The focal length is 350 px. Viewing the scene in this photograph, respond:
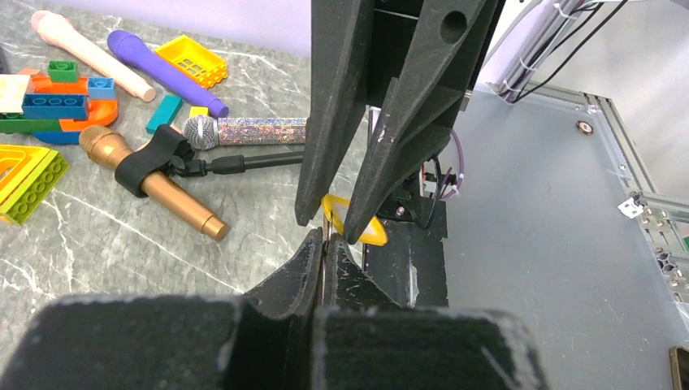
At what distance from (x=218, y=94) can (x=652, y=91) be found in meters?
1.09

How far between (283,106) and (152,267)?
334 mm

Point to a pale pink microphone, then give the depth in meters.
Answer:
(89, 55), 0.544 meters

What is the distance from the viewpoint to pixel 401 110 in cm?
11.9

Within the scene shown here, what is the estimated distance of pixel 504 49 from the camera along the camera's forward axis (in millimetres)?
694

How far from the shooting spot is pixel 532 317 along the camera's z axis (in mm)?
482

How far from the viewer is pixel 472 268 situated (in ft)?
1.65

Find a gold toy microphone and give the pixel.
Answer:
(154, 183)

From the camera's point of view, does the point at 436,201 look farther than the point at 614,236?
No

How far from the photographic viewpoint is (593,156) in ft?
2.31

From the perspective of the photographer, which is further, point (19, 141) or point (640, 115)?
point (640, 115)

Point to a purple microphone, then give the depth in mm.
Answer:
[166,71], 556 mm

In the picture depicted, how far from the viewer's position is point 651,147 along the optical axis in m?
1.09

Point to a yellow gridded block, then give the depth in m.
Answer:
[191,61], 0.600 m

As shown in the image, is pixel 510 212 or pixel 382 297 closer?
pixel 382 297

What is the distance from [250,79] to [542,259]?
57.3 centimetres

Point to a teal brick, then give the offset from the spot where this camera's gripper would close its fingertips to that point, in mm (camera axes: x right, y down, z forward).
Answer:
[165,112], offset (-267, -147, 386)

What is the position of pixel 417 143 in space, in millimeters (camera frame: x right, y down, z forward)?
(33, -24, 157)

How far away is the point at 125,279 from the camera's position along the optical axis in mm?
409

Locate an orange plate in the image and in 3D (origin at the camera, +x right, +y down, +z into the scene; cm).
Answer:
(101, 120), at (-33.8, -10.7, 48.6)

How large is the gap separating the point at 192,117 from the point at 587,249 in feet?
2.13

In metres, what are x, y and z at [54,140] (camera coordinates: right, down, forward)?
(-0.392, -0.076, 0.471)

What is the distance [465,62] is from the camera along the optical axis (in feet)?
0.46
